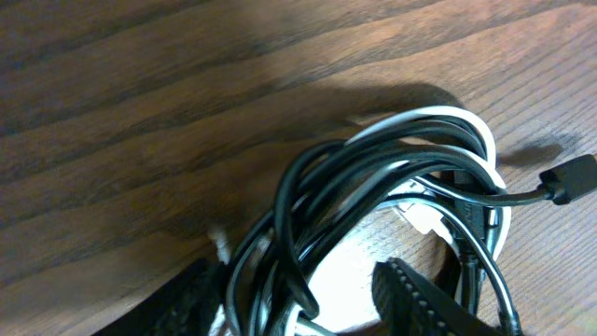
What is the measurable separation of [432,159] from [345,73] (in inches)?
1.50

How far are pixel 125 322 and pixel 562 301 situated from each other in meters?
0.228

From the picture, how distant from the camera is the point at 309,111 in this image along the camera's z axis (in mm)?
95

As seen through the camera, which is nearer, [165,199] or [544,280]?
[165,199]

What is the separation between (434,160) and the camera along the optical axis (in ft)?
0.312

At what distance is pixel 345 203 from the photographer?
0.094m

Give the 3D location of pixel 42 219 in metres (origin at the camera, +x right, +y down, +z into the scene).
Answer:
(-0.068, 0.014, 0.079)

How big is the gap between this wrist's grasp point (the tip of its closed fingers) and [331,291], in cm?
2.9

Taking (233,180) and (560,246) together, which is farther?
(560,246)

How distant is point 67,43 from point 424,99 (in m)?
0.107

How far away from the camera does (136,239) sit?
0.288ft

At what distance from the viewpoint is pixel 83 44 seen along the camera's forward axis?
7.2 centimetres

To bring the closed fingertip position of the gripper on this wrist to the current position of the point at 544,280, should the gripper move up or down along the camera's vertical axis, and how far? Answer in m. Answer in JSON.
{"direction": "down", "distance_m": 0.028}

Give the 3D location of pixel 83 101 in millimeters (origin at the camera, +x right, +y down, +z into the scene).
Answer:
(-54, -17, 75)

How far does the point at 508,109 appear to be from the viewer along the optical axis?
0.406 feet

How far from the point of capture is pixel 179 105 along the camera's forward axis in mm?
83

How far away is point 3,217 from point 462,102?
0.482ft

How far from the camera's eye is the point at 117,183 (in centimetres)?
8.2

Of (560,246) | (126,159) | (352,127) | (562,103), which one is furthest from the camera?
(560,246)

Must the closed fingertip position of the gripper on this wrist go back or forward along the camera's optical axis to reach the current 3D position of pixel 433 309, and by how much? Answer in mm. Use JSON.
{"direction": "back", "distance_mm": 31}

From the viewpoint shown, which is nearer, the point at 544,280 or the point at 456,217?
the point at 456,217

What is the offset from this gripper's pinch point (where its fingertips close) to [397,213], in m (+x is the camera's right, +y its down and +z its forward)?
(0.039, -0.016, 0.023)

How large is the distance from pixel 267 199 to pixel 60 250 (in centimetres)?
5.9

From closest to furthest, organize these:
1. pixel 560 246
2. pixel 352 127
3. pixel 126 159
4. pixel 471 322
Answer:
pixel 471 322 < pixel 126 159 < pixel 352 127 < pixel 560 246

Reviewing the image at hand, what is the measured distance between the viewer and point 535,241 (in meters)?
0.153

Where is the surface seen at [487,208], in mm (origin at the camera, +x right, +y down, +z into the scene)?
(71, 15, 114)
